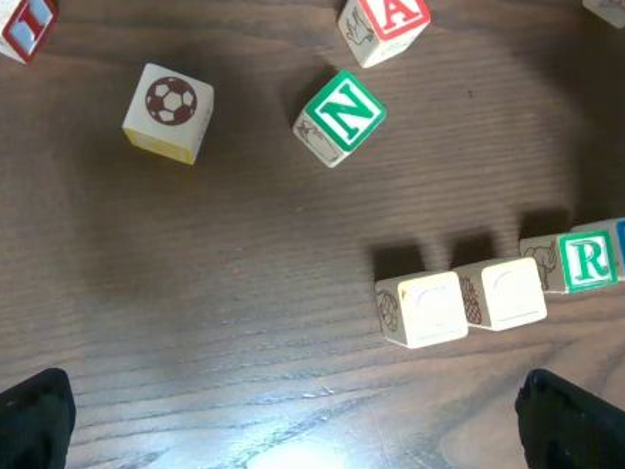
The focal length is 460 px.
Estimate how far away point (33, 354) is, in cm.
20.4
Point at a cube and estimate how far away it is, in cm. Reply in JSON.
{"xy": [169, 112], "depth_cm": 19.3}
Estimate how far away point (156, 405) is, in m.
0.211
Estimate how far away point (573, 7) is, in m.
0.270
